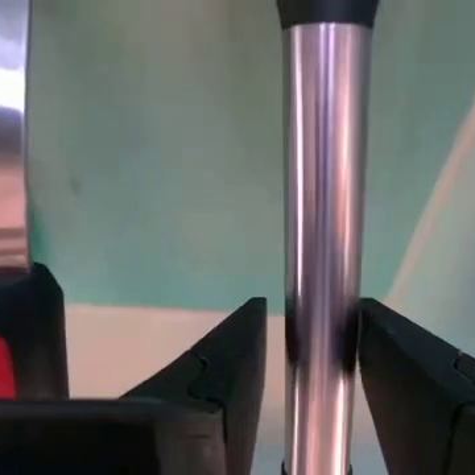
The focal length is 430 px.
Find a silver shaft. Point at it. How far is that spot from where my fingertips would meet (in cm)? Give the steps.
Where the fingertips would meet: at (310, 316), depth ≈ 11.0 cm
Silver shaft: at (326, 46), depth ≈ 7.5 cm
Ahead = object depth - fingertip depth = 7.5 - 11.0 = -3.5 cm
Right of the fingertips ≈ 0.0 cm
Down from the fingertips ≈ -5.3 cm
Total distance = √(ahead² + right² + down²) = √((-3.5)² + 0.0² + (-5.3)²) = 6.4 cm
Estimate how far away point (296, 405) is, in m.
0.10
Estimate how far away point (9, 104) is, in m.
0.07
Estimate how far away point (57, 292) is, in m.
0.08
